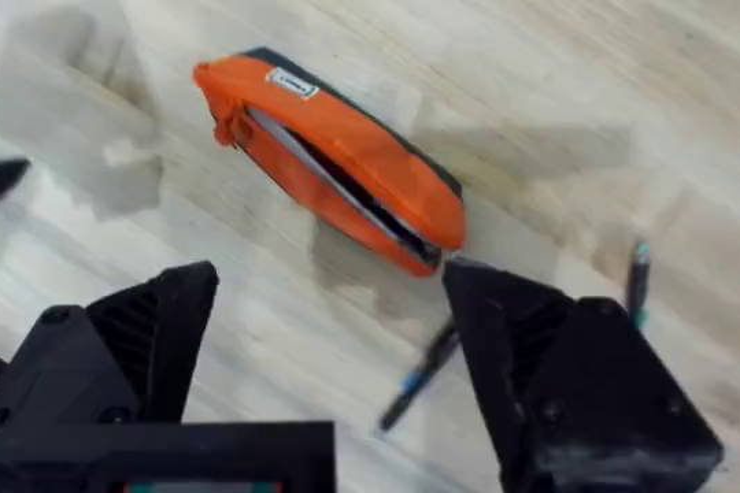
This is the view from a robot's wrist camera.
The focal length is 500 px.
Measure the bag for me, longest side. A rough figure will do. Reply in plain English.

23cm end to end.

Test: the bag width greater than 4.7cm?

yes

